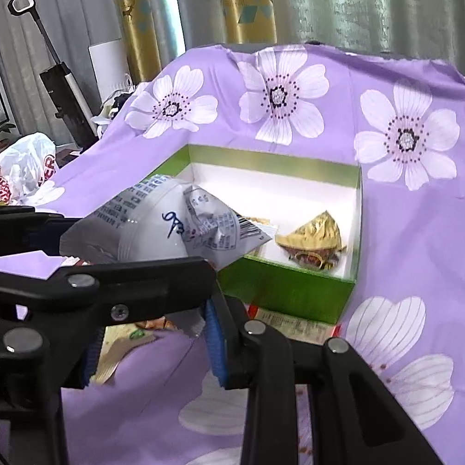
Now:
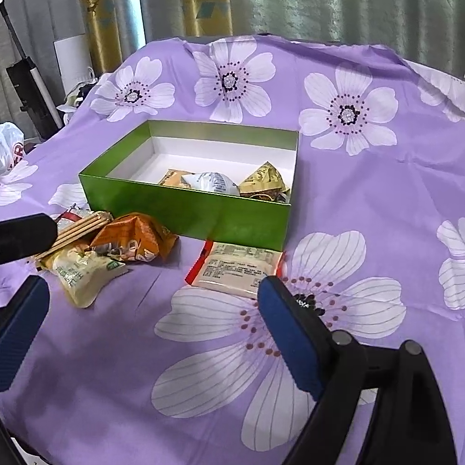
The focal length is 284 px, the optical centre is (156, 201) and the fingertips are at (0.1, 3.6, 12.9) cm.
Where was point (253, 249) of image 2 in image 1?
[304, 322]
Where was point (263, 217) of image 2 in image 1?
[318, 286]
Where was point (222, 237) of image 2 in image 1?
[269, 301]
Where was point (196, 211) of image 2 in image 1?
[240, 273]
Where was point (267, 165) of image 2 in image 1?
[325, 216]
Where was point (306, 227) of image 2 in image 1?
[365, 289]
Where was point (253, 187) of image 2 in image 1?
[303, 242]
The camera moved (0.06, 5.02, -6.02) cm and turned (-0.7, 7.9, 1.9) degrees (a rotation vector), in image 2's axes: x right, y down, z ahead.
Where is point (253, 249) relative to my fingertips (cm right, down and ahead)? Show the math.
Match in image 1: (304, 322)
Lens distortion: too large to triangulate
Depth by eye ≈ 29.1 cm
Right of the camera ≈ 10.5 cm
Down from the camera ≈ 5.2 cm
From the fingertips = (right, down, depth) − fingertips = (10.5, 5.2, 29.1) − (0.1, 3.6, 12.9) = (10.4, 1.6, 16.2) cm
If I closed now, would that point be between the fingertips? no
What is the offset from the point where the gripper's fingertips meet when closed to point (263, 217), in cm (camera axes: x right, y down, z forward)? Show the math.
Match in image 1: (318, 286)
Lens distortion: too large to triangulate
Depth by eye ≈ 27.2 cm
Right of the camera ≈ 10.8 cm
Down from the camera ≈ 1.6 cm
From the fingertips = (right, down, depth) − fingertips = (10.8, 1.6, 27.2) − (0.1, 3.6, 12.9) = (10.7, -2.0, 14.3) cm
If I closed now, would that point be between the fingertips? no
